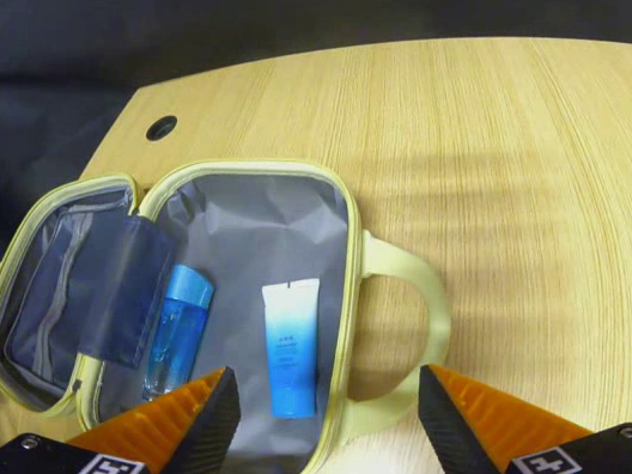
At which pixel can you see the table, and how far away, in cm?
[566, 250], 27.3 cm

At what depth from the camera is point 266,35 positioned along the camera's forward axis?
0.46 meters

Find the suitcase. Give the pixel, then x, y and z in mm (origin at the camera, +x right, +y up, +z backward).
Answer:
(219, 310), at (-85, -75, -328)

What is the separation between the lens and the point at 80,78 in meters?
0.51

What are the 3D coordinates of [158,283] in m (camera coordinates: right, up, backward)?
(-0.145, -0.050, -0.334)

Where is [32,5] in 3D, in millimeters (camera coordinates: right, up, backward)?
(-417, 372, -342)

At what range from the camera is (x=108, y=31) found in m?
0.44

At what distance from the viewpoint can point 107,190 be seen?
400 millimetres

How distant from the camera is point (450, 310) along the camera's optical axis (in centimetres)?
28.4

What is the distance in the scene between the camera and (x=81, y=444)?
82 millimetres

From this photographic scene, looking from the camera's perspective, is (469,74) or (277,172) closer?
(277,172)

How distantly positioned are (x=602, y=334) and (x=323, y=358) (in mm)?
219

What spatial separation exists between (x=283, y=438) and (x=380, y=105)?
1.291 feet

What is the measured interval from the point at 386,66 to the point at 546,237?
1.054 ft

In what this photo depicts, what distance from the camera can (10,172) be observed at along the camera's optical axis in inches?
25.46

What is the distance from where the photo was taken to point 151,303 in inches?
12.62

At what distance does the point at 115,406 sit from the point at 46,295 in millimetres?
192

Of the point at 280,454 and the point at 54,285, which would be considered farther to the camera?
the point at 54,285

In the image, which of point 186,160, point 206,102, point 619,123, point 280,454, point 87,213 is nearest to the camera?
point 280,454
